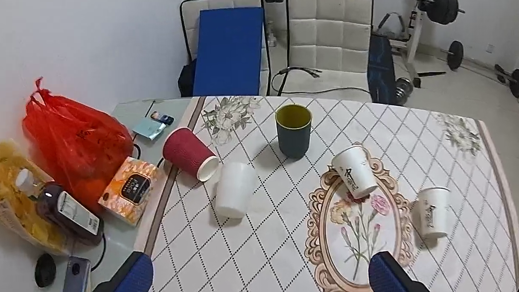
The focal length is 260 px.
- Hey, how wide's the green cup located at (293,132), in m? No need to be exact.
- about 0.07m
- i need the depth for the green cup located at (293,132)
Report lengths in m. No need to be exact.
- about 0.49m
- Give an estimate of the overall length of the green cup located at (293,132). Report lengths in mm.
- about 121mm
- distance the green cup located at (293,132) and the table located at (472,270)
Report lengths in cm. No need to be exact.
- about 48cm
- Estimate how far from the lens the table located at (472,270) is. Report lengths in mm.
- about 385mm
